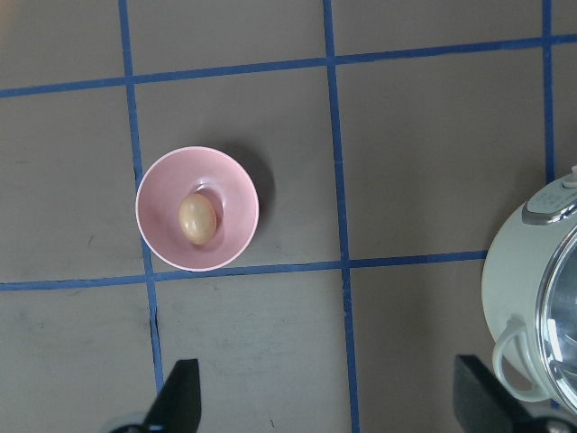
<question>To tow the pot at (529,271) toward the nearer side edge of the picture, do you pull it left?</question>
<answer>no</answer>
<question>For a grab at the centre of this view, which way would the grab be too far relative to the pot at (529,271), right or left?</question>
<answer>left</answer>
